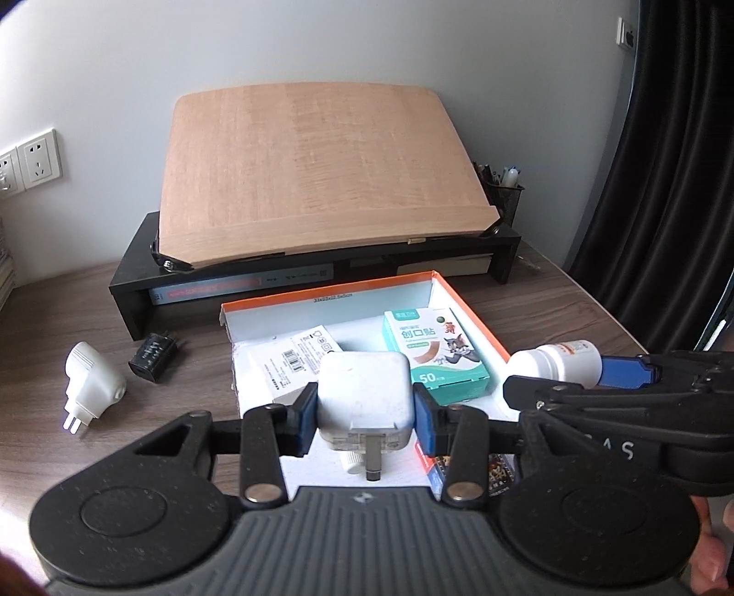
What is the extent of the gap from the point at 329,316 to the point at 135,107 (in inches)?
16.07

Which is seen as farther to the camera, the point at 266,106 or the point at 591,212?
the point at 591,212

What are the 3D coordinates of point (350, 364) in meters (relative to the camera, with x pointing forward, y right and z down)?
(0.144, -0.007, 0.022)

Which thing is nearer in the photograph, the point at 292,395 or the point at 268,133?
the point at 292,395

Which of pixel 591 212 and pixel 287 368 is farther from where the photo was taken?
pixel 591 212

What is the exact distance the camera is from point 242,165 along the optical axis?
339 mm

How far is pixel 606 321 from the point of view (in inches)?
15.95

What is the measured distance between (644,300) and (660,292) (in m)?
0.048

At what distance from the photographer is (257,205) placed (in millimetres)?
330

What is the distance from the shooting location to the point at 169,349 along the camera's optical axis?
0.978 feet

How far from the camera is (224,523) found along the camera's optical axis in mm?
49

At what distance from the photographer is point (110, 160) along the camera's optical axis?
0.362 metres

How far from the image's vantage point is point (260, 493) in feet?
0.197

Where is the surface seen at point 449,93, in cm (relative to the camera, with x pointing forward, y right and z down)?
(46.6, 13.7, -36.0)

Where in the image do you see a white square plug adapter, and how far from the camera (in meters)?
[364, 394], 0.134 meters

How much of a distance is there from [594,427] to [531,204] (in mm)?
706

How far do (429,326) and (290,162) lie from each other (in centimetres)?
23.6

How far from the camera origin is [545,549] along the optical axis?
40 millimetres
